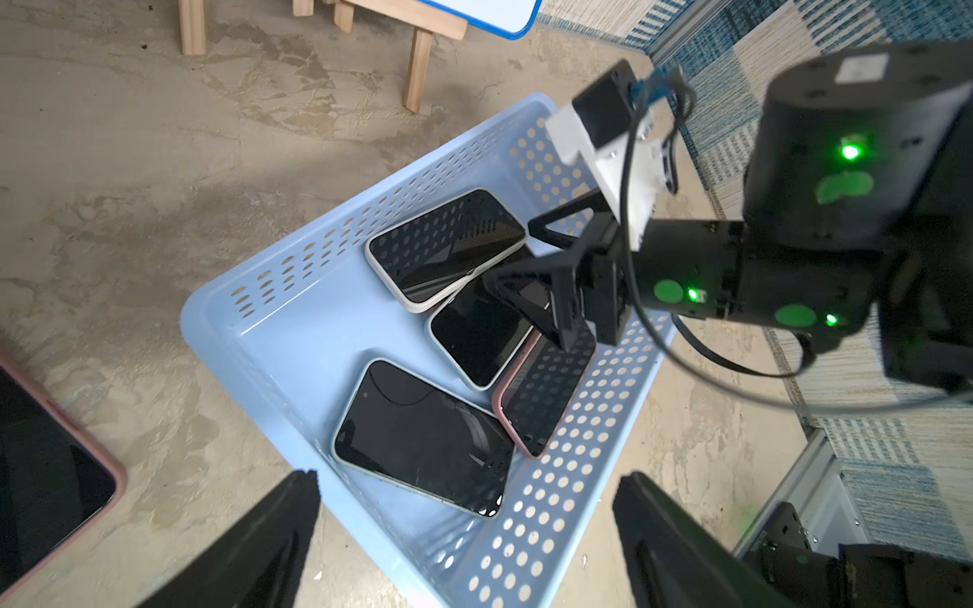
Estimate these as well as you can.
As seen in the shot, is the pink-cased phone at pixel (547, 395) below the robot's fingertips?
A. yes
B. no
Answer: B. no
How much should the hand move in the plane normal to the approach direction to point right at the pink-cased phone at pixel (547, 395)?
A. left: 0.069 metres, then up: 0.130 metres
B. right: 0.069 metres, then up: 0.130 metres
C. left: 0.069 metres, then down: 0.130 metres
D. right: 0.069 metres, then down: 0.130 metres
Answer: D. right: 0.069 metres, then down: 0.130 metres
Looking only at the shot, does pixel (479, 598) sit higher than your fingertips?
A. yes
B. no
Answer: B. no
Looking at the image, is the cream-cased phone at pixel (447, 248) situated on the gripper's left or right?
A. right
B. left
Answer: B. left
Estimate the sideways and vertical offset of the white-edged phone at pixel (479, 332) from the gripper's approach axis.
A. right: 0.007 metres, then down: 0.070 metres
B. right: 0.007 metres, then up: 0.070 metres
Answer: A. right: 0.007 metres, then down: 0.070 metres
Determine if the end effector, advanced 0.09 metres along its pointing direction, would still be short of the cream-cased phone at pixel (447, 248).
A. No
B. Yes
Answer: B. Yes
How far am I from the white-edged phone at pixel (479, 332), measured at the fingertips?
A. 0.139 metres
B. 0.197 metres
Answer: B. 0.197 metres
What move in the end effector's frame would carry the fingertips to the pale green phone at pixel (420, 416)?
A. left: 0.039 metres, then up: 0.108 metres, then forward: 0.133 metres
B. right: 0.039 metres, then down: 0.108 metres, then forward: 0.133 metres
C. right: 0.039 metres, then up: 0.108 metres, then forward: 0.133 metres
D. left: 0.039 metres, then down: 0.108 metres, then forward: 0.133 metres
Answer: D. left: 0.039 metres, then down: 0.108 metres, then forward: 0.133 metres
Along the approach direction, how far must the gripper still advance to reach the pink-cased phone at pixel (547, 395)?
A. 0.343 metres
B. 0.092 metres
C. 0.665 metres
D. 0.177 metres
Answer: D. 0.177 metres
